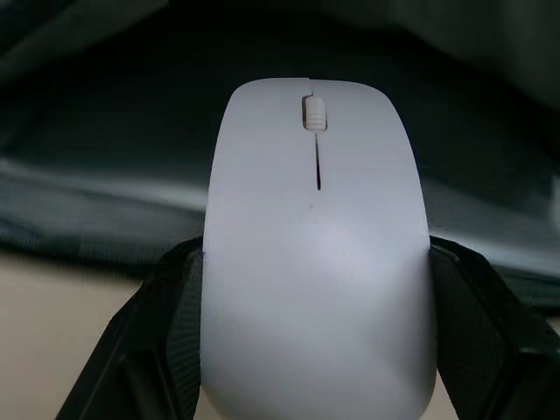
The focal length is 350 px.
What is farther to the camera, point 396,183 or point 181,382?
point 396,183

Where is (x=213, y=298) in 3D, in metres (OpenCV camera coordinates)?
(-0.014, 0.020, 0.076)

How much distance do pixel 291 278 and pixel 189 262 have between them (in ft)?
0.073

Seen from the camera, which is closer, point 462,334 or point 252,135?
point 462,334

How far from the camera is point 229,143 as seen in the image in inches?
3.67

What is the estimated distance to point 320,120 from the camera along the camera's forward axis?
9.6 cm

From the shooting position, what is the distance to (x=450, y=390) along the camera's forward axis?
70 millimetres

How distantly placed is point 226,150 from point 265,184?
15 mm

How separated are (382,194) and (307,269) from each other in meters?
0.028

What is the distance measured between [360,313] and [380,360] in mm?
11

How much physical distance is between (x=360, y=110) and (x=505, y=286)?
2.30 inches

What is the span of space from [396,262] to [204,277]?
0.043 meters

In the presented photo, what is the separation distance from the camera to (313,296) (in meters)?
0.073

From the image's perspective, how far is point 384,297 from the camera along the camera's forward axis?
74 millimetres

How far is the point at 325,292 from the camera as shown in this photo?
73mm

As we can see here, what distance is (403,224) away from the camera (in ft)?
0.270

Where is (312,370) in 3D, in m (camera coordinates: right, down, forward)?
(0.007, 0.034, 0.072)

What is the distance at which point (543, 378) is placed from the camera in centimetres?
5.7

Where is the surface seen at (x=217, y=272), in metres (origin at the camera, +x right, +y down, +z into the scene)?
(-0.014, 0.014, 0.077)

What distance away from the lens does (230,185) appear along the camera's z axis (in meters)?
0.086
